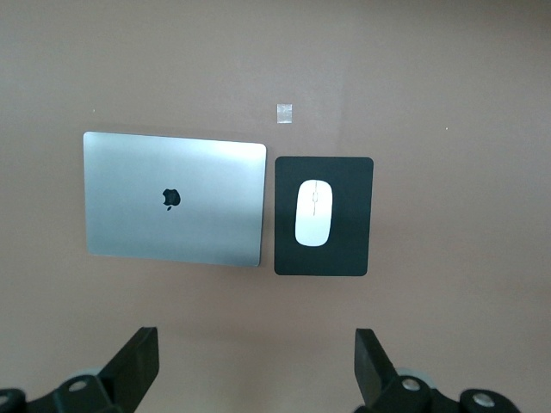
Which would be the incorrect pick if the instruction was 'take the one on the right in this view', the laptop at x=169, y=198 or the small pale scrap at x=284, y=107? the laptop
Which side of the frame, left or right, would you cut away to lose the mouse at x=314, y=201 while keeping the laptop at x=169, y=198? right
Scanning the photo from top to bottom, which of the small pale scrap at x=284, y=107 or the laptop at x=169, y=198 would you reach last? the laptop
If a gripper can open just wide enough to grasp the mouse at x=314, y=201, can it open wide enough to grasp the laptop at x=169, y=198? no
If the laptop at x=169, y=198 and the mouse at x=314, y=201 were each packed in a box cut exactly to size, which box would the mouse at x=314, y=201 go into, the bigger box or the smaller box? the smaller box
